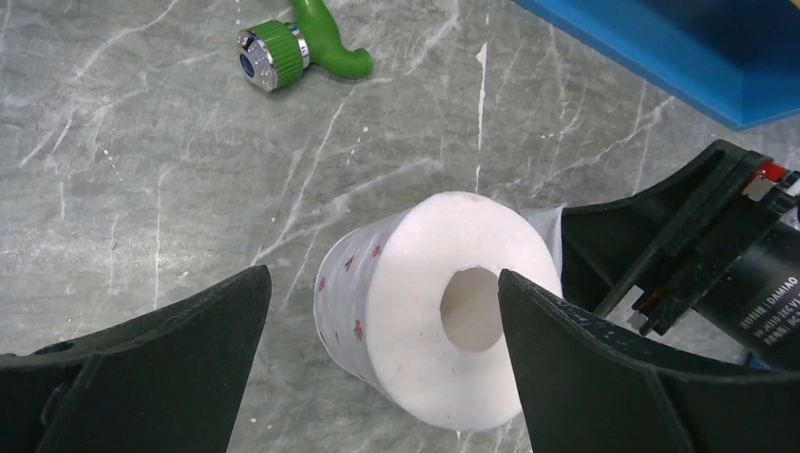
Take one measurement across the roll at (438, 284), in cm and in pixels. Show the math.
True span ~ 10.0 cm
Edge pixels: (397, 404), (471, 193)
Span in pixels = sqrt((471 - 397)**2 + (404 - 193)**2) = 224 px
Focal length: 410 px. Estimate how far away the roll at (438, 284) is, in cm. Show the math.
Depth = focal length * true span / span in pixels = 410 * 10.0 / 224 = 18.3 cm
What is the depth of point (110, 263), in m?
0.23
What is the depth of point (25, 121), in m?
0.22
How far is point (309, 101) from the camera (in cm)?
28.8
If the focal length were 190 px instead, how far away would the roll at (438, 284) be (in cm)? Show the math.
Depth = focal length * true span / span in pixels = 190 * 10.0 / 224 = 8.5 cm
